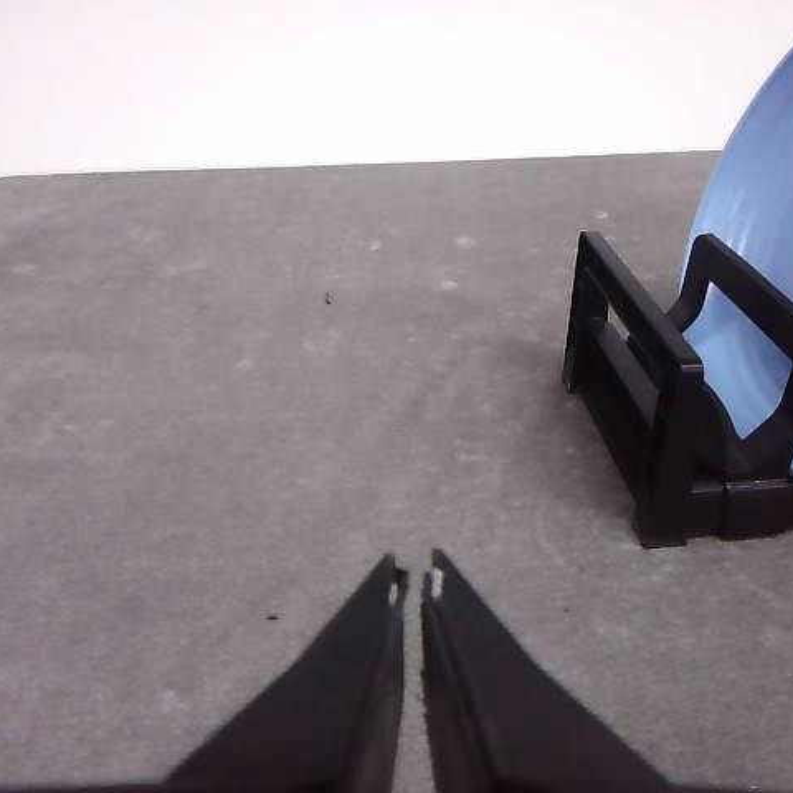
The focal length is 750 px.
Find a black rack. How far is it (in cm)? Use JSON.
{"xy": [701, 479], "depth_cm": 28.1}
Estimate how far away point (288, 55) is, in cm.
65.0
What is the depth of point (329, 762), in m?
0.070
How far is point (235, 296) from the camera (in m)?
0.472
